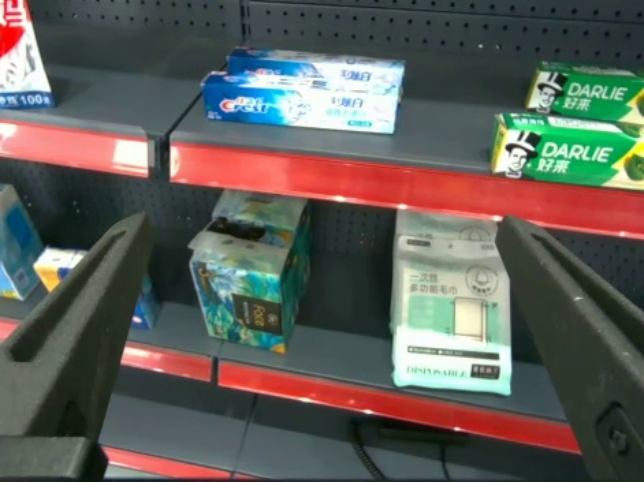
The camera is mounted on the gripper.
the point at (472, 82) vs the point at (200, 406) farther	the point at (200, 406)
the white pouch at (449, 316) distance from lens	69.8 centimetres
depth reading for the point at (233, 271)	59.8 centimetres
